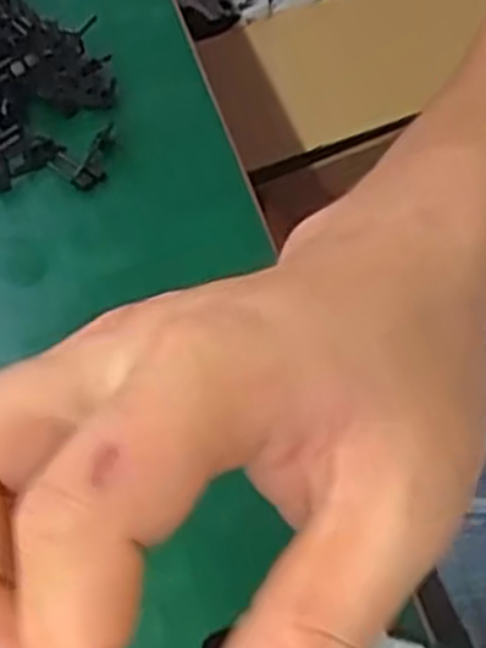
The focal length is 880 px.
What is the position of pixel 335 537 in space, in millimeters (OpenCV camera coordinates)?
(18, 43, 176)

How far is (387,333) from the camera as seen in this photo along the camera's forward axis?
0.193m

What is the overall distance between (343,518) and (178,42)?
0.431m

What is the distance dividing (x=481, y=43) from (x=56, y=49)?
10.08 inches

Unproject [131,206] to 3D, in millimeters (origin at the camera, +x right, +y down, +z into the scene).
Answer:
(-61, -62, 483)

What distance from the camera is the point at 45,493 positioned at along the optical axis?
146 mm

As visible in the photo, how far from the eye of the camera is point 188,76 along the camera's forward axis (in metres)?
0.540

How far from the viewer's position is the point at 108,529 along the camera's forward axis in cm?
14.4

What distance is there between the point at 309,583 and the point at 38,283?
0.305m

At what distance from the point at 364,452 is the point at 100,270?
29.6 cm

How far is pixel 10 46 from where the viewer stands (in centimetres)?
51.0

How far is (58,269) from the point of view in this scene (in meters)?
0.449

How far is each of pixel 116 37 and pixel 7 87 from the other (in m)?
0.078

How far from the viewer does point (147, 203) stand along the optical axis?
48.8 centimetres

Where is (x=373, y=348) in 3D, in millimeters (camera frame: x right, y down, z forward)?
(26, 6, 189)

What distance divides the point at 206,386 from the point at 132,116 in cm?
37.7

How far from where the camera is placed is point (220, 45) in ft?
3.305

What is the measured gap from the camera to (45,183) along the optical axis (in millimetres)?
488
